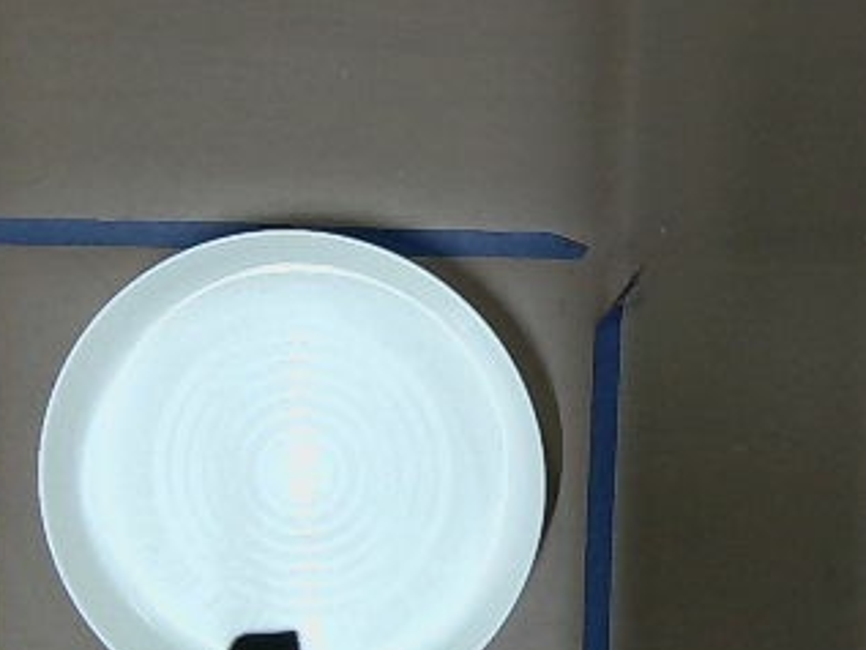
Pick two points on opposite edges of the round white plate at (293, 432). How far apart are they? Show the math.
Physical size ~ 18.1 cm
Opposite edges: (45, 429), (542, 522)
Size in the image = sqrt((542 - 45)**2 + (522 - 429)**2) = 506 px
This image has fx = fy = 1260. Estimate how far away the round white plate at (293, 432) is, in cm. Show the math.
Distance from the camera = focal length * physical size / size in the image = 1260 * 18.1 / 506 = 45.1 cm
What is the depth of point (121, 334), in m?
0.45
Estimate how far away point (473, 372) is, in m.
0.45
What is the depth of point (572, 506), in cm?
46.6
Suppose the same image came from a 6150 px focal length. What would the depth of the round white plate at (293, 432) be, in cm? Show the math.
Distance from the camera = focal length * physical size / size in the image = 6150 * 18.1 / 506 = 220.0 cm
